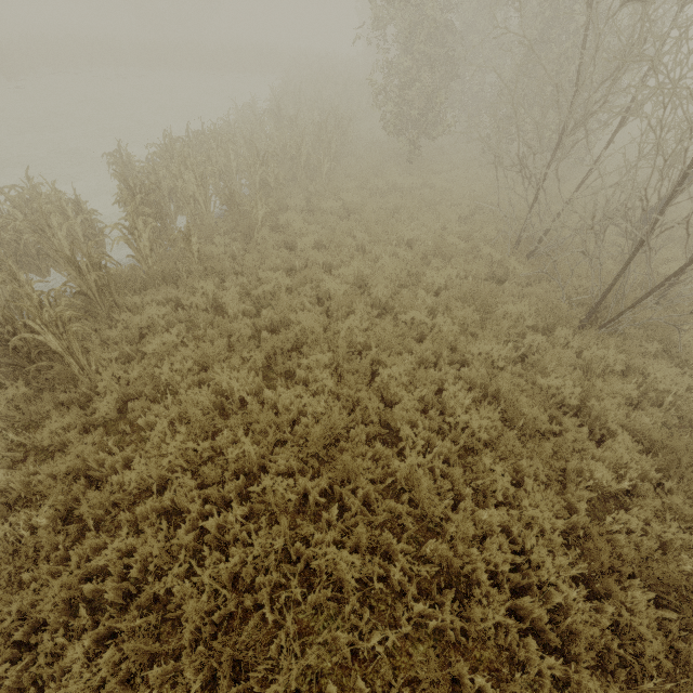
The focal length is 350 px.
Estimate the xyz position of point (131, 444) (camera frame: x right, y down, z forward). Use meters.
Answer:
(-3.19, 1.46, 5.15)

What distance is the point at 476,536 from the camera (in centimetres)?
432

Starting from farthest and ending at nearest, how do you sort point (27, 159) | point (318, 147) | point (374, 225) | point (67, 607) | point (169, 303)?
point (27, 159) > point (318, 147) > point (374, 225) > point (169, 303) > point (67, 607)

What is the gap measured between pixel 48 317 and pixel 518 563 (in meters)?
7.66

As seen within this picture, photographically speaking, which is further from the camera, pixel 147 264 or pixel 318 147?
pixel 318 147

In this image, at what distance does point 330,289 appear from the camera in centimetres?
742

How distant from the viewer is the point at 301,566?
13.1 ft

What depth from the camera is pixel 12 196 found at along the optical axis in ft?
23.9

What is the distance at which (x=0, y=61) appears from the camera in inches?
878

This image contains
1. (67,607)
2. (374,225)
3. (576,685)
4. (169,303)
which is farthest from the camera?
(374,225)

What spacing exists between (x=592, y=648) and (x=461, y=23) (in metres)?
19.7

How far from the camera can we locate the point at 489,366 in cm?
618

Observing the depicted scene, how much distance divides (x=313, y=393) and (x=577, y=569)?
13.5ft

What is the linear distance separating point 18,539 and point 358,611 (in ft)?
13.7

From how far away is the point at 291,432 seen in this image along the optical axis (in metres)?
5.32

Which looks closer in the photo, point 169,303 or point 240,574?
point 240,574

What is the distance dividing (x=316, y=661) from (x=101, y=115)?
88.1ft

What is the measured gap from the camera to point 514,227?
32.9ft

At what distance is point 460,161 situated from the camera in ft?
46.0

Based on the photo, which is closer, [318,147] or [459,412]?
[459,412]

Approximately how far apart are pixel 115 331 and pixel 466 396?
619 centimetres

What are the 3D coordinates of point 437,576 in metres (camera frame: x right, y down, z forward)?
(1.09, 2.74, 4.13)

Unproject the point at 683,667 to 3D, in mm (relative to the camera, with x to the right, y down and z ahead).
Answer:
(3234, 3078, 3322)
